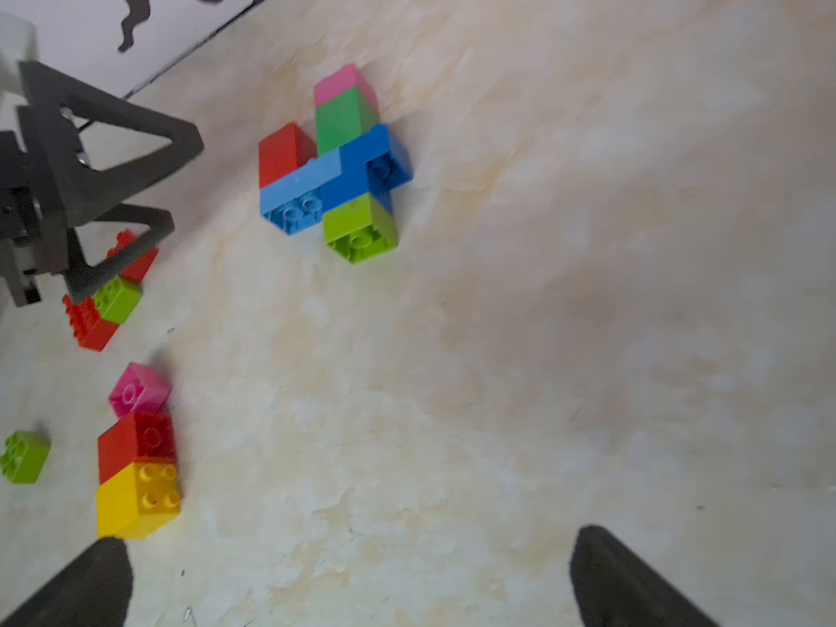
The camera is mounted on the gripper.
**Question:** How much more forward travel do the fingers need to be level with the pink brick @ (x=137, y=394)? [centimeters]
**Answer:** Something like 20.7 cm.

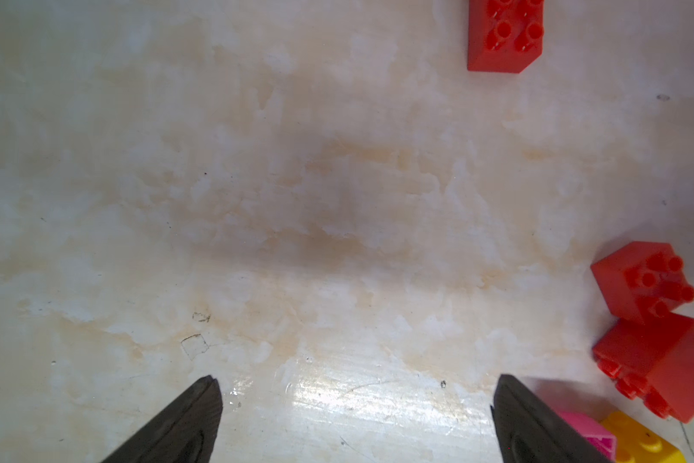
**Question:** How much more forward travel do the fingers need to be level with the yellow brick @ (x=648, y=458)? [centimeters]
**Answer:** Something like 2.0 cm.

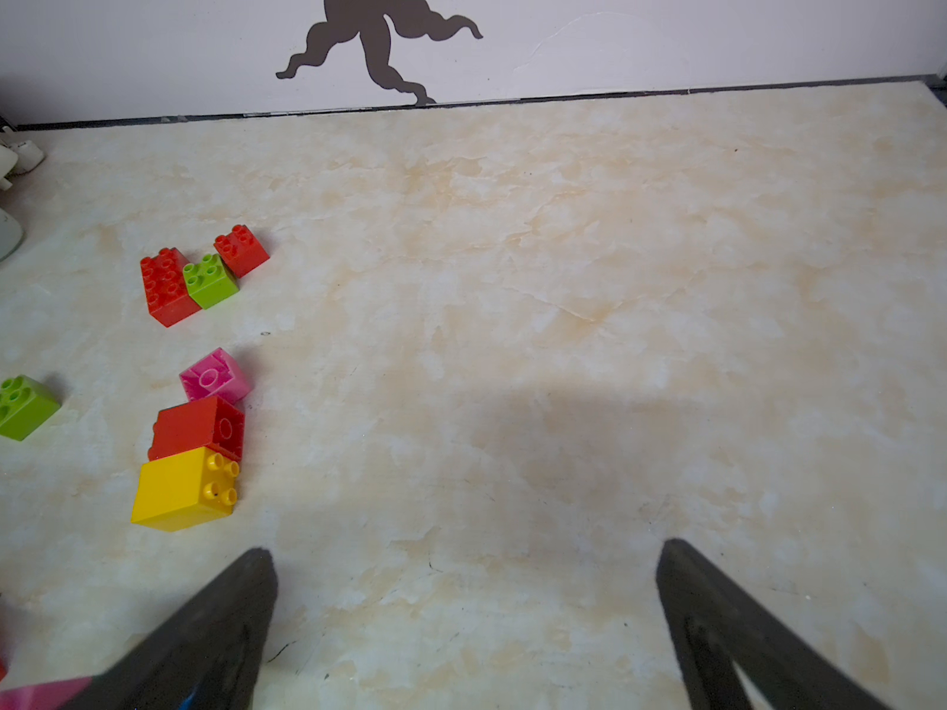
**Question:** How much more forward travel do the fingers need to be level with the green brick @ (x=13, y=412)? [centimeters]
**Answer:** Something like 16.7 cm.

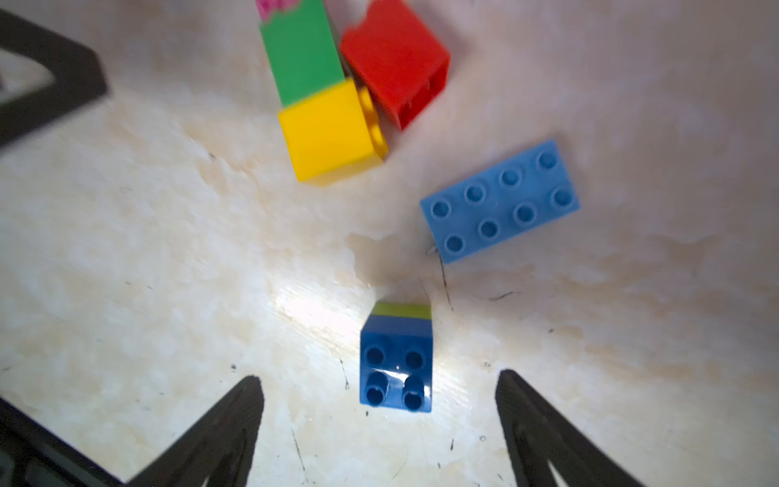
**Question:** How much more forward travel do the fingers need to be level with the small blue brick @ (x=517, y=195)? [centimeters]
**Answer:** Something like 5.6 cm.

